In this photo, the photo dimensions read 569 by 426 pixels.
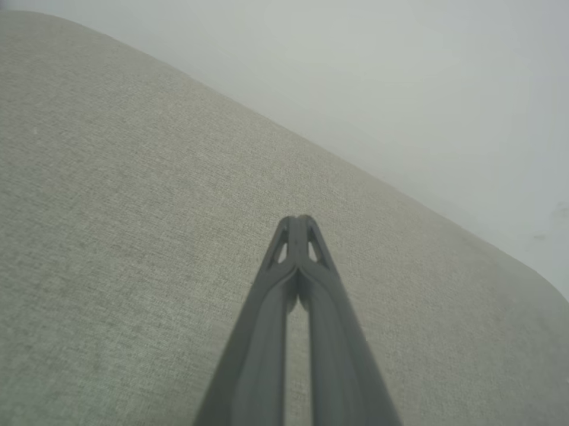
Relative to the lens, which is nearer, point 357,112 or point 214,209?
point 214,209

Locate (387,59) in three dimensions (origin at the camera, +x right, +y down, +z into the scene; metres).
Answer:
(0.200, -0.300, 0.533)

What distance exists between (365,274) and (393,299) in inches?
1.37

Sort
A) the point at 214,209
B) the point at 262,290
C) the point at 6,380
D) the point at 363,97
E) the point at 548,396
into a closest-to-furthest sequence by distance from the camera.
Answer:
1. the point at 262,290
2. the point at 6,380
3. the point at 214,209
4. the point at 548,396
5. the point at 363,97

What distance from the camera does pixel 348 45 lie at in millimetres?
531

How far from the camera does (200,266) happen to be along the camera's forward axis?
209 mm

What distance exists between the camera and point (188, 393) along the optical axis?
0.532ft

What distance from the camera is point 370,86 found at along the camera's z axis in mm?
568

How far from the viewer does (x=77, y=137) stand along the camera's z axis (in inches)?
9.31

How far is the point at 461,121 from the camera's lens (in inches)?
22.77

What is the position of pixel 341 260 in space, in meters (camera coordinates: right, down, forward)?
(0.056, 0.046, 0.278)

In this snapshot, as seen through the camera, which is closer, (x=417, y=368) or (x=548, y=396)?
(x=417, y=368)

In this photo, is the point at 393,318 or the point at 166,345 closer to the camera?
the point at 166,345

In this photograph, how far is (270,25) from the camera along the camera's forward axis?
53.2 centimetres

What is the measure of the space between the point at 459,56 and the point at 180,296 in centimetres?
62.2

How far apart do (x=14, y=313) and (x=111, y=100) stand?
21.5 cm

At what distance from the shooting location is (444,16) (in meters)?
0.475

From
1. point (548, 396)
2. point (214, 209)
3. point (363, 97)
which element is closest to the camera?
point (214, 209)

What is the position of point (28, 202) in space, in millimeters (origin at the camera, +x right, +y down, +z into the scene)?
(-159, -6, 186)

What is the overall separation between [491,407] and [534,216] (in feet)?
2.188

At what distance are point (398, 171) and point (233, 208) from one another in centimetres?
53.0

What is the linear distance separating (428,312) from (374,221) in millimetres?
121

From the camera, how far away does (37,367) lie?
0.142 metres
